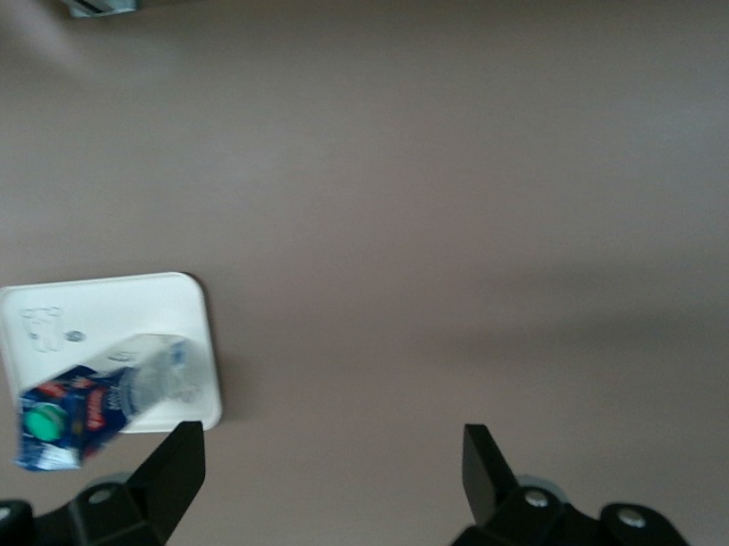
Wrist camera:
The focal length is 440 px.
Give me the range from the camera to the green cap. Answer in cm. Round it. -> Roughly 40 centimetres from the viewpoint.
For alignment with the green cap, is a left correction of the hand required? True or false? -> True.
